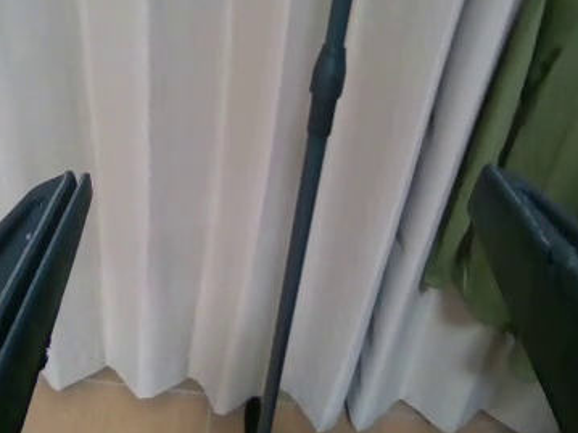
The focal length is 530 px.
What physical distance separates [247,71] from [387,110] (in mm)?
207

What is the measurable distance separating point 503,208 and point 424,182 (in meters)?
0.662

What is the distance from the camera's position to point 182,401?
3.773 feet

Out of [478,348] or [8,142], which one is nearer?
[8,142]

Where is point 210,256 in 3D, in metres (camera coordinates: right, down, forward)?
(-0.148, 0.073, 0.959)

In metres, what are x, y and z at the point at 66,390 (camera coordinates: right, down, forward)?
(-0.497, 0.388, 1.130)

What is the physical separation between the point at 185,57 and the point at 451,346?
716 millimetres

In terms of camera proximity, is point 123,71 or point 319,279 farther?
point 319,279

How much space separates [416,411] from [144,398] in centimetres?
59.2

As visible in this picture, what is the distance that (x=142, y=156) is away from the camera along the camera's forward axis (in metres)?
0.778

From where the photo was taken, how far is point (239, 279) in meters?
0.948

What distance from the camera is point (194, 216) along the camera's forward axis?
35.01 inches

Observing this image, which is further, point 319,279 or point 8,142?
point 319,279

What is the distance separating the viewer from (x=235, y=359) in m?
1.053

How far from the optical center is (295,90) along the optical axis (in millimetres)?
745

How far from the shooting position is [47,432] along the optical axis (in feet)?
3.465

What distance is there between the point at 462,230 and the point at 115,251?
0.590 m

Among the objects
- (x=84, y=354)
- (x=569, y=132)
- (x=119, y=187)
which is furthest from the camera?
(x=84, y=354)

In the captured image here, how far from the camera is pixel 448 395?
3.552ft

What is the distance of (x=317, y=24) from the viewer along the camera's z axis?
709 millimetres

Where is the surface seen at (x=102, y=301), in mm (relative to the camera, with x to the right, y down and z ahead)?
(-377, 171, 1026)

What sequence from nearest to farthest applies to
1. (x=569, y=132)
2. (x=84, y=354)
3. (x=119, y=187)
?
(x=569, y=132) → (x=119, y=187) → (x=84, y=354)

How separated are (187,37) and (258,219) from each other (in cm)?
30.3
